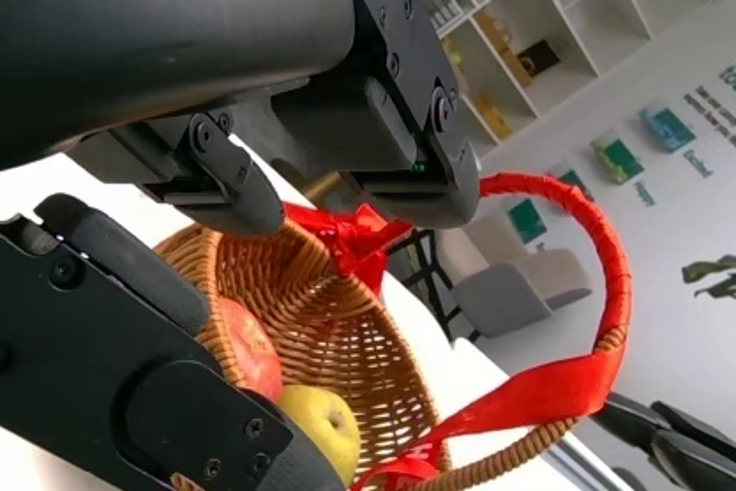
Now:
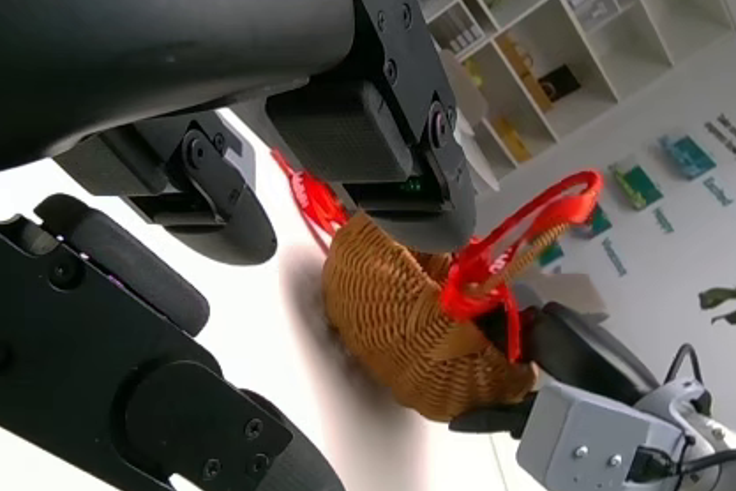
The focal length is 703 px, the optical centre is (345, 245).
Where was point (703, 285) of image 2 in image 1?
[686, 259]
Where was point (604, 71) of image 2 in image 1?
[583, 45]
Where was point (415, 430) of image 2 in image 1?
hidden
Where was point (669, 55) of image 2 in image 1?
[647, 27]
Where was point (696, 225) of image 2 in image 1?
[677, 197]
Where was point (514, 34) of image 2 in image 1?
[492, 10]
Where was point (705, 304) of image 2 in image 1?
[688, 278]
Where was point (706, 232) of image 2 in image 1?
[687, 204]
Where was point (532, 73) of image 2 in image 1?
[510, 48]
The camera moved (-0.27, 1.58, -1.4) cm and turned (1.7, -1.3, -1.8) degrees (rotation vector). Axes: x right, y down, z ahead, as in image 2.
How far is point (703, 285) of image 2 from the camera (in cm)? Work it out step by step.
Match in image 1: (686, 259)
Lens distortion: small
With the camera's turn undone = (686, 259) rotated by (-1.7, 1.3, 1.8) degrees = (705, 291)
Shift in y = 291 - 285 = 6 px, too small to triangulate
Depth ≈ 287.9 cm
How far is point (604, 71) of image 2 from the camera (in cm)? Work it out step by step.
Match in image 1: (583, 45)
Lens distortion: small
With the camera's turn undone = (583, 45) rotated by (-1.7, 1.3, 1.8) degrees = (605, 74)
Shift in y = 74 - 71 = 3 px, too small to triangulate
Depth ≈ 374.3 cm
